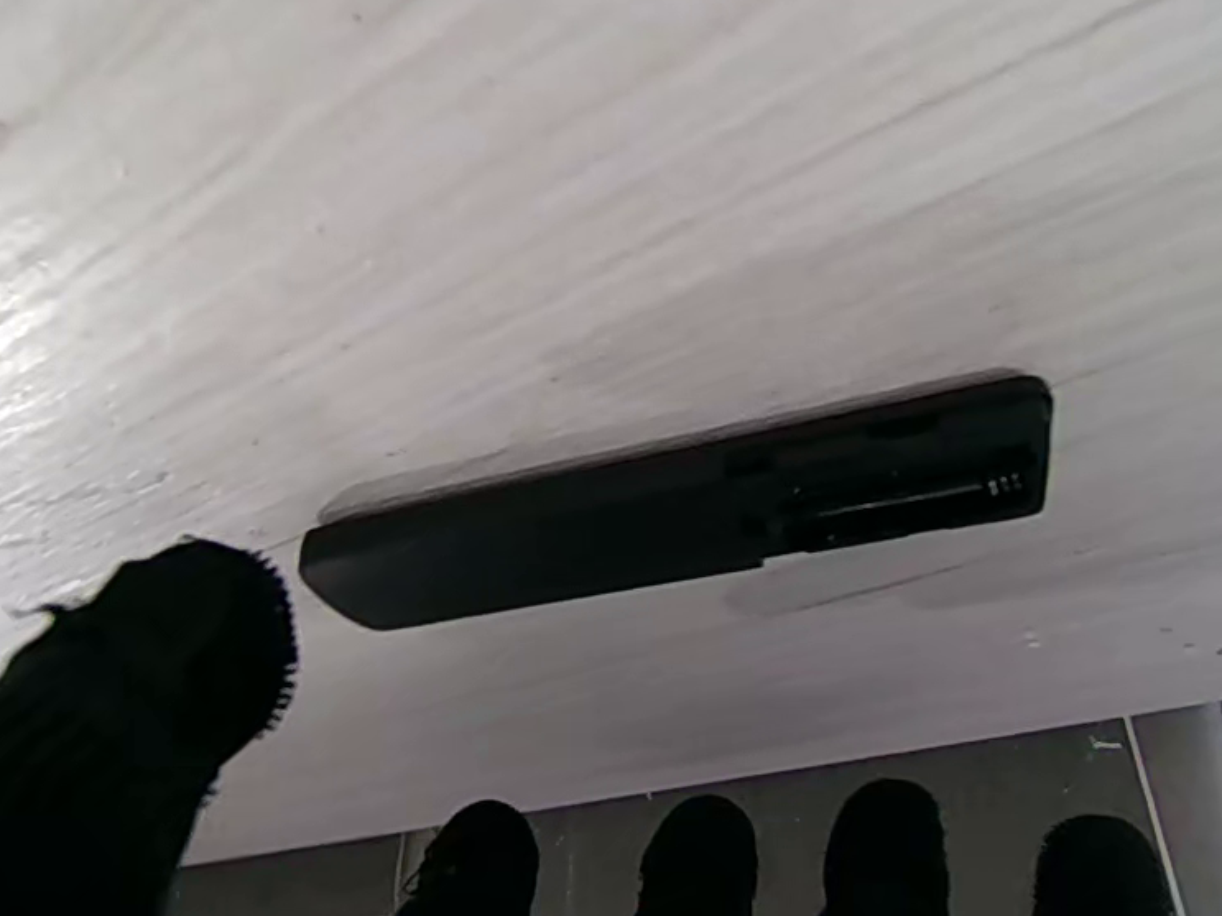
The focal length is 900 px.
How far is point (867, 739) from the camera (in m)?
0.32
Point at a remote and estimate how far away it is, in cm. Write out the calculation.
Location: (676, 507)
Opposite edges: (317, 592), (1047, 437)
Size in pixels = sqrt((1047 - 317)^2 + (592 - 437)^2) = 746 px
Physical size: about 14.6 cm
Depth = focal length * physical size / size in pixels = 900 * 14.6 / 746 = 17.6 cm
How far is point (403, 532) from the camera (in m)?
0.18
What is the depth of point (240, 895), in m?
0.57
